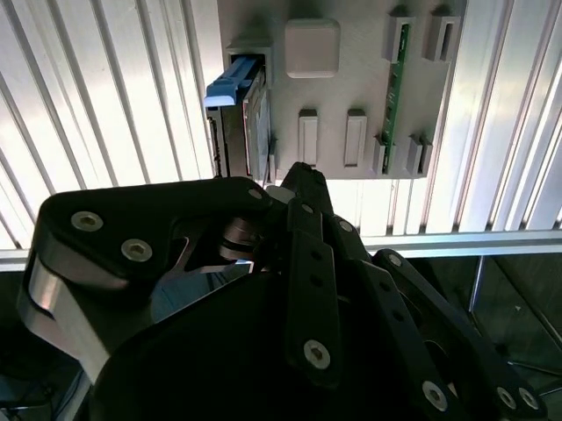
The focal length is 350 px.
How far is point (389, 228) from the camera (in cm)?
42.3
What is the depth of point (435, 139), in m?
0.359
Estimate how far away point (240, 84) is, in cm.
20.4
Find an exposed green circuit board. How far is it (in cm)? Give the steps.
Location: (397, 67)
Endpoints: (382, 173), (402, 26)
Size in the image = √((402 - 382)² + (173 - 26)²) = 148 px
Real size ≈ 13.5 cm
Distance from the camera = focal length × real size / size in the image = 350 × 13.5 / 148 = 31.9 cm
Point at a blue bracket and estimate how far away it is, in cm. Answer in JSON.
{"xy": [221, 91], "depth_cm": 18.6}
